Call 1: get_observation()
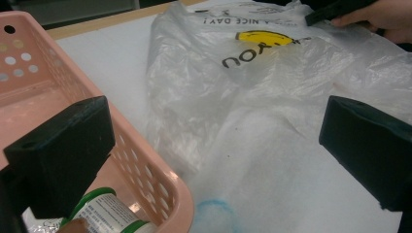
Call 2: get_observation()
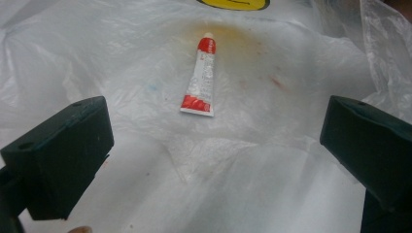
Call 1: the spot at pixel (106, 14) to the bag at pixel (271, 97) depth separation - 1.31 meters
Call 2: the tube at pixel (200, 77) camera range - 0.23 meters
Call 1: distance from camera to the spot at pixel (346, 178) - 0.21 meters
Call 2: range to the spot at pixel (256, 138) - 0.21 meters
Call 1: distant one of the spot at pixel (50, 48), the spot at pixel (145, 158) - the spot at pixel (50, 48)
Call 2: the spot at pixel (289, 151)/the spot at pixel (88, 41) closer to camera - the spot at pixel (289, 151)
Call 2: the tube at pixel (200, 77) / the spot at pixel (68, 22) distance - 0.19 meters
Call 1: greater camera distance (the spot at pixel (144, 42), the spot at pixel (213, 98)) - the spot at pixel (144, 42)
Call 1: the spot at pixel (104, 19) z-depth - 0.45 meters
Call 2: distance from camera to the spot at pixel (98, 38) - 0.26 meters
